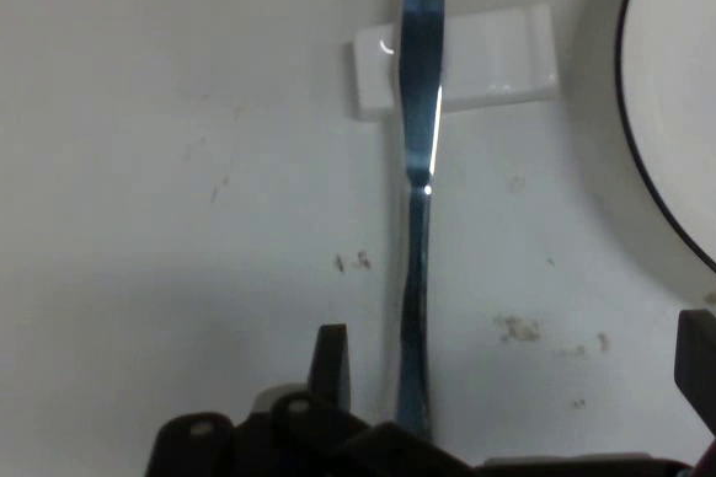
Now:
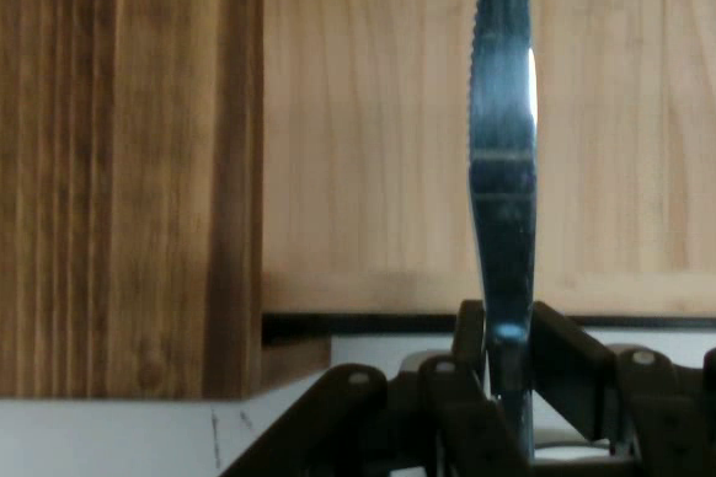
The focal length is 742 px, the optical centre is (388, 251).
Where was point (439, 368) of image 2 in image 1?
on the gripper
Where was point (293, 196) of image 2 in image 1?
out of view
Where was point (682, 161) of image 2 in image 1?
out of view
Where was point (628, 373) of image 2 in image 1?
on the gripper
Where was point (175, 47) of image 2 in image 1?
out of view
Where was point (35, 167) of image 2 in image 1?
out of view
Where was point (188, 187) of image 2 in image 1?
out of view
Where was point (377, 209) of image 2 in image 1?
out of view
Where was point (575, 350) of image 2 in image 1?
moved
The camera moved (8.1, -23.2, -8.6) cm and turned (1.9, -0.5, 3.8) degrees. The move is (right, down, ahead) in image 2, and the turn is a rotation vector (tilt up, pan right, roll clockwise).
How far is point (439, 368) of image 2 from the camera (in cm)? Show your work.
Match in image 1: it moves with the camera, so can't triangulate
Depth ≈ 14.9 cm
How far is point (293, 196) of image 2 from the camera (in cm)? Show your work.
Match in image 1: out of view, so can't triangulate
Depth ≈ 36.5 cm
